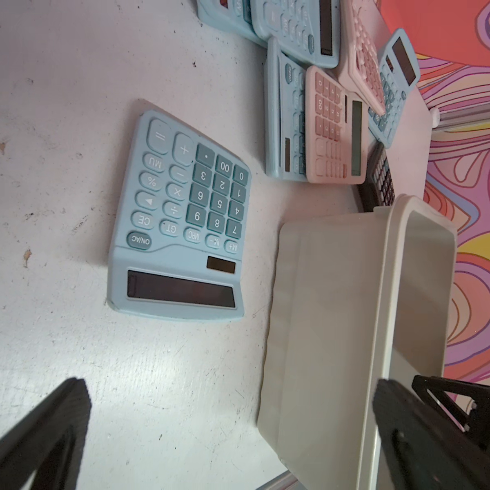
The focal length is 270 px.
1. How far across, left or right, is the light-blue calculator at pixel (180, 213) from the jaws?
[A] 5.2 centimeters right
[B] 5.2 centimeters left
[B] 5.2 centimeters left
2. Does the box at pixel (319, 317) lie on the left-hand or right-hand side of the gripper?
[A] left
[B] right
[B] right
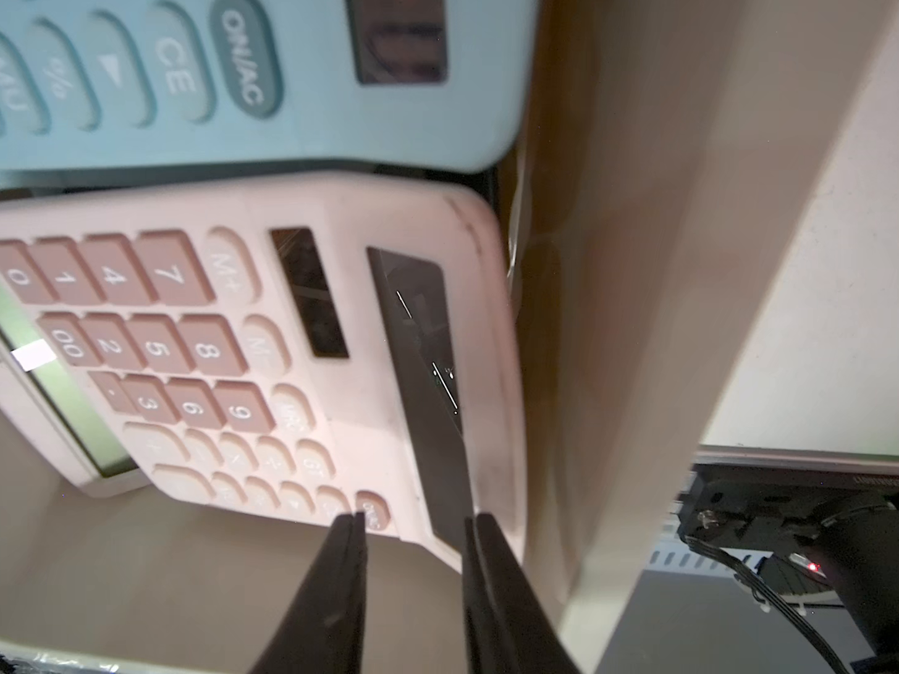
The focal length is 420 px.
3. How far across, left or right, is the pink calculator at pixel (246, 345) from the jaws?
[A] 4.9 centimeters right
[B] 4.9 centimeters left
[B] 4.9 centimeters left
4. Does the blue calculator at pixel (107, 60) lie on the left-hand or right-hand side of the gripper?
[A] left
[B] right
[A] left
